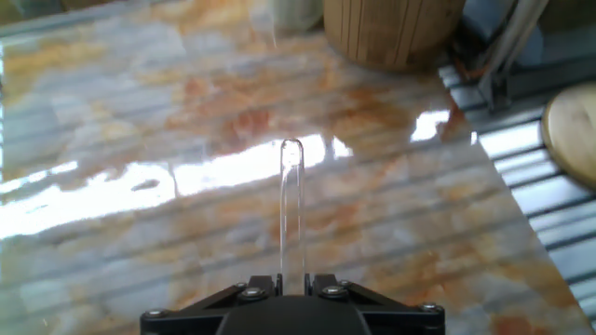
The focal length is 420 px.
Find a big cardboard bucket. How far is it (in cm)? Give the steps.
Pixel: (392, 33)
Edges: (327, 35), (451, 35)
Apparent size = 451 - 327 = 124 px
Actual size ~ 17.2 cm
Distance = focal length * actual size / apparent size = 420 * 17.2 / 124 = 58.3 cm
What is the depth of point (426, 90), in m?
0.593
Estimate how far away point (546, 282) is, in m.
0.466
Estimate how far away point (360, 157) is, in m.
0.546
